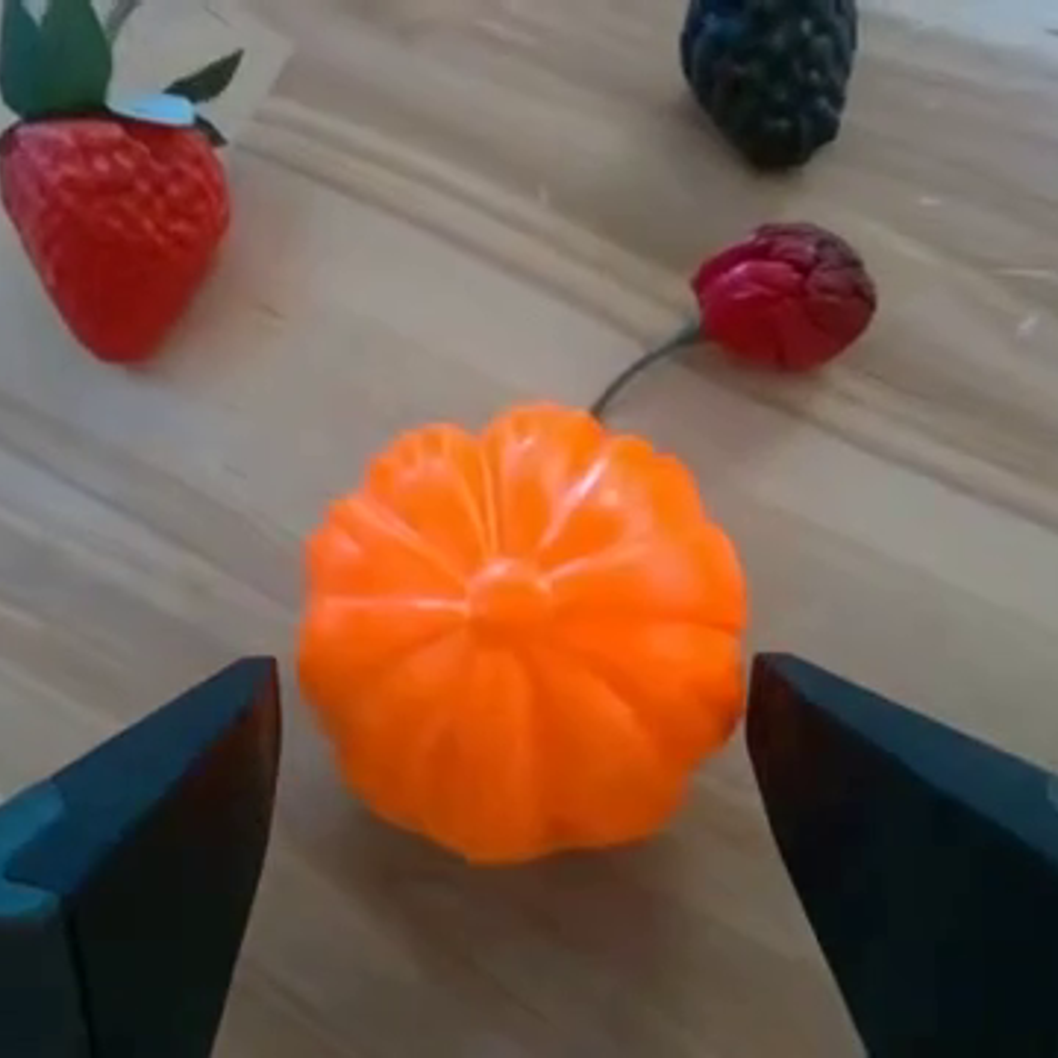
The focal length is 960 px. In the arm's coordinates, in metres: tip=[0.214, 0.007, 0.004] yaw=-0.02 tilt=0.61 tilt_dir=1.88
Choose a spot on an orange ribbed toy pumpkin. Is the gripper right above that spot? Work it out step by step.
Orange ribbed toy pumpkin: at (524, 592)
Where the gripper would land: (527, 697)
Gap right in the picture ≈ 0.002 m
Gap up in the picture ≈ 0.010 m
Picture right, in the arm's axes = (cos(yaw), sin(yaw)) = (cos(-0.02), sin(-0.02)) = (1.000, -0.020)
Picture up, in the arm's axes = (-sin(yaw), cos(yaw)) = (0.020, 1.000)
Move = gap right · picture right + gap up · picture up = 0.002 · (1.000, -0.020) + 0.010 · (0.020, 1.000) = (0.002, 0.010) m
Goal = tip + move = (0.214, 0.007) + (0.002, 0.010) = (0.216, 0.017) m
Length of the move = √(0.002² + 0.010²) = 0.010 m
Lined up (within 0.02 m)? 0.010 < 0.02, so yes
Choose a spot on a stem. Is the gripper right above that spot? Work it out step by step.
Stem: at (689, 336)
Where the gripper would land: (527, 697)
Gap right in the picture ≈ 0.021 m
Gap up in the picture ≈ 0.051 m
Picture right, in the arm's axes = (cos(yaw), sin(yaw)) = (cos(-0.02), sin(-0.02)) = (1.000, -0.020)
Picture up, in the arm's axes = (-sin(yaw), cos(yaw)) = (0.020, 1.000)
Move = gap right · picture right + gap up · picture up = 0.021 · (1.000, -0.020) + 0.051 · (0.020, 1.000) = (0.022, 0.051) m
Goal = tip + move = (0.214, 0.007) + (0.022, 0.051) = (0.236, 0.058) m
Length of the move = √(0.022² + 0.051²) = 0.056 m
Lined up (within 0.02 m)? 0.056 ≥ 0.02, so no
